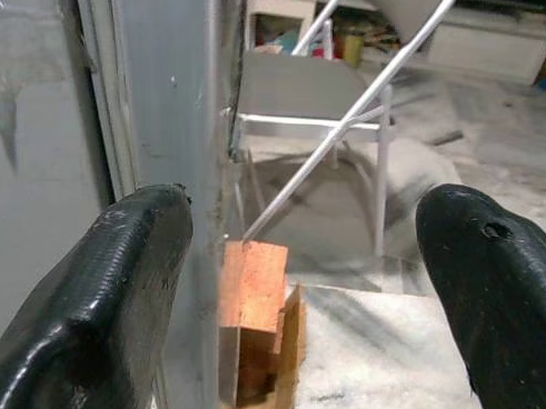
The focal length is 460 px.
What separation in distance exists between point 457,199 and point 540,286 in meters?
0.03

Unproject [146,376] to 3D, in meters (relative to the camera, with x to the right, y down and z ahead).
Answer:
(-0.021, 0.028, 0.077)

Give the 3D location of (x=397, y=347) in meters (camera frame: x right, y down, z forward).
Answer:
(0.276, 0.315, 1.018)

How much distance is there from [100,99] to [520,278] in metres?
0.14

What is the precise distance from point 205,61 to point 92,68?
3.6 cm

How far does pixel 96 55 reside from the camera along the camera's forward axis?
141mm

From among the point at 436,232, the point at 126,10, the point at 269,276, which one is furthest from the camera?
the point at 269,276

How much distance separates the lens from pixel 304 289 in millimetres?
1114

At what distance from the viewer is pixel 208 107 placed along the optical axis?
15.5cm

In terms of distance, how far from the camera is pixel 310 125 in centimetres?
93.1

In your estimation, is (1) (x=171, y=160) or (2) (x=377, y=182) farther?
(2) (x=377, y=182)

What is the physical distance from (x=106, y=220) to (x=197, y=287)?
0.13 m

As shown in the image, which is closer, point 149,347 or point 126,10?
point 149,347

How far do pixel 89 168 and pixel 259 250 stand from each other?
77.0cm

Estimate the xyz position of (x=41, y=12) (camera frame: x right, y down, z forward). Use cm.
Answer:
(-6.9, -5.7, 13.2)

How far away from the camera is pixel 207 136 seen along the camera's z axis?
0.532 ft

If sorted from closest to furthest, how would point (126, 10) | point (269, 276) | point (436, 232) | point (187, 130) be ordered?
point (436, 232) → point (126, 10) → point (187, 130) → point (269, 276)

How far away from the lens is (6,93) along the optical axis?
149mm

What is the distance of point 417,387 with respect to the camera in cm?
95.4

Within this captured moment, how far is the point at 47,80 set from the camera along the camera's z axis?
146 mm

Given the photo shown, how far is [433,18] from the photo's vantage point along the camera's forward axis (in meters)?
0.81

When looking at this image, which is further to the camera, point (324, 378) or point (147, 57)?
point (324, 378)

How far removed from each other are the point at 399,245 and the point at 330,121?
49.6 centimetres
